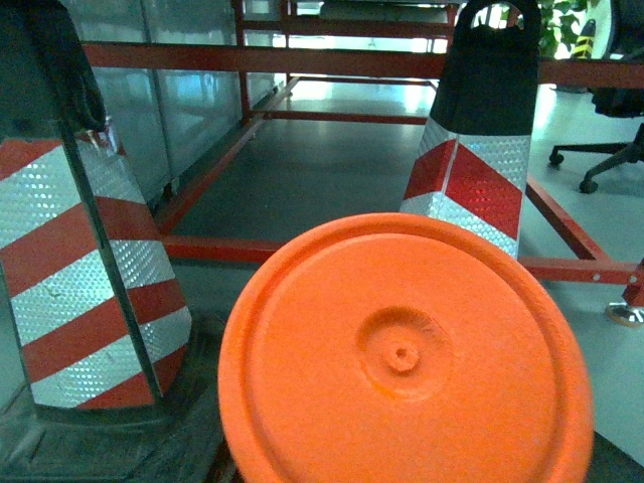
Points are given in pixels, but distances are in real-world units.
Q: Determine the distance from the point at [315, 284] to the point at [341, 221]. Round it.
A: Around 1 cm.
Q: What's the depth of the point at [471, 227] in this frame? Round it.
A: Estimated at 53 cm.
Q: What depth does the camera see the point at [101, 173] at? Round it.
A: Around 51 cm.
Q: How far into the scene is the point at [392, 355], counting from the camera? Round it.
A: Estimated at 6 cm.
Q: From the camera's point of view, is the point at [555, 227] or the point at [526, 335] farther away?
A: The point at [555, 227], I'd say.
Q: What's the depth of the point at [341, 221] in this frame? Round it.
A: I'd say 7 cm.
